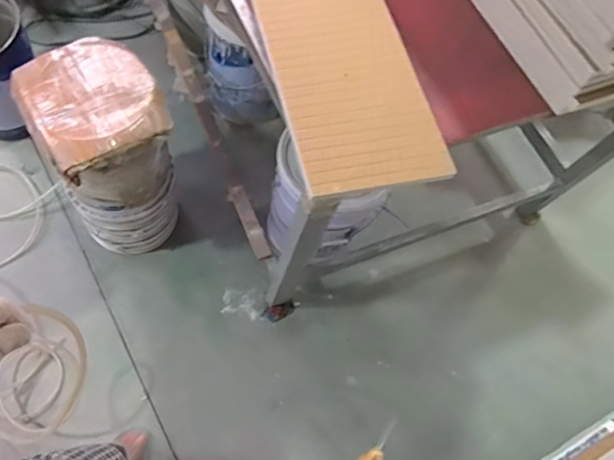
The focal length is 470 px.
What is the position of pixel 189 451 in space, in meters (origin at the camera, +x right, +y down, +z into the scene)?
(-0.299, 0.564, 1.109)

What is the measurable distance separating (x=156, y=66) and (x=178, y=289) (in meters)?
0.848

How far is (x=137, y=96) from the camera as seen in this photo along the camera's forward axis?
3.096 feet

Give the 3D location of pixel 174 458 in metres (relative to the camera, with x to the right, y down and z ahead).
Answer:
(-0.335, 0.578, 1.092)

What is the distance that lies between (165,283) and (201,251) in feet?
0.464

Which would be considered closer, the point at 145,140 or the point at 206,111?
the point at 145,140

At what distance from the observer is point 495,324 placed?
141.0 cm

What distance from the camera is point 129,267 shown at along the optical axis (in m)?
1.295

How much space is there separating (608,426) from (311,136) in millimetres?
1020

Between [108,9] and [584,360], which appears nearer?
[584,360]

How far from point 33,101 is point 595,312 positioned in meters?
1.510

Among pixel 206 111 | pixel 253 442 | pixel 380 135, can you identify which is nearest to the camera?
pixel 380 135

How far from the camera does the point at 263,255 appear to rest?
1.197 metres

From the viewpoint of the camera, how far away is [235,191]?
123.3 cm

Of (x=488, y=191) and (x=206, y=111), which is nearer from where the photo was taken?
(x=206, y=111)

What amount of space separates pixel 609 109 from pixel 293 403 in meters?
1.352

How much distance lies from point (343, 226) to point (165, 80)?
3.017 ft

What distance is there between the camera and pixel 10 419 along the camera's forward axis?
1.038 m

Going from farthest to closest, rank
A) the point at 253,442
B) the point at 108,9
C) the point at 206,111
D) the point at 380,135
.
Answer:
the point at 108,9, the point at 206,111, the point at 253,442, the point at 380,135

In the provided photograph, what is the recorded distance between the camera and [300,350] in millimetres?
1274

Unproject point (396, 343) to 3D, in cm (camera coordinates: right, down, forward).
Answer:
(23.1, 31.4, 132.6)

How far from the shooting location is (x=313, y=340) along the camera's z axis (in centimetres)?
129.7

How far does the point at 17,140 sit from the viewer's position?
53.90 inches
